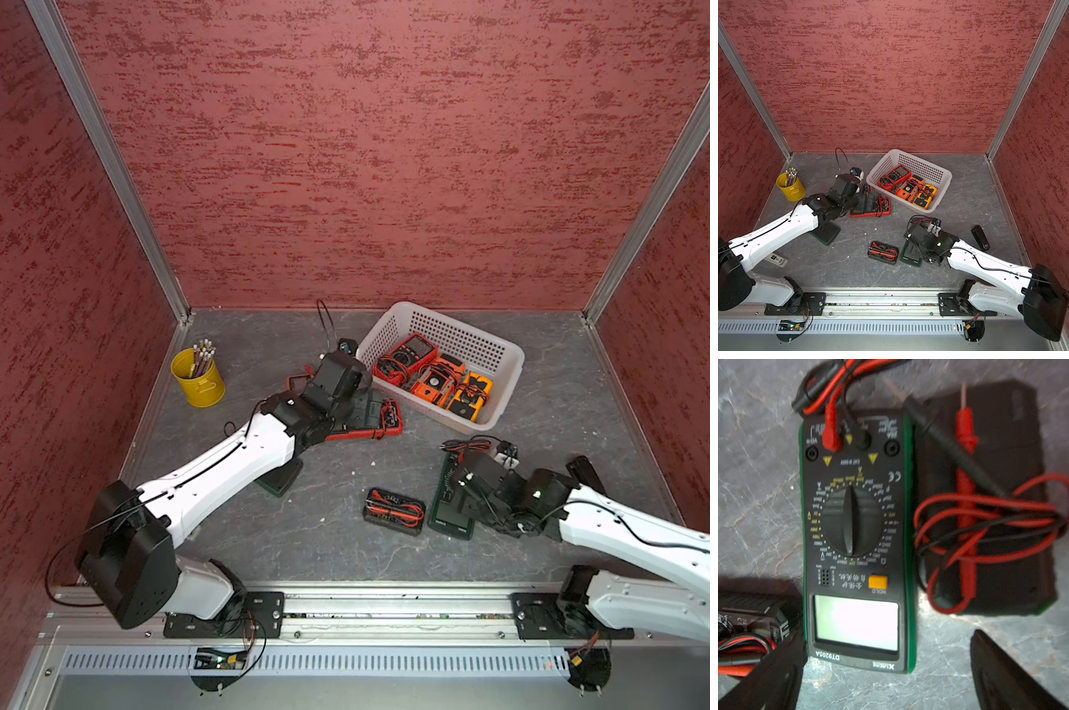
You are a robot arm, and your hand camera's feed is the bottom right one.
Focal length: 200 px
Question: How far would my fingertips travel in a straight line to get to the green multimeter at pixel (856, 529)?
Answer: Roughly 6.7 centimeters

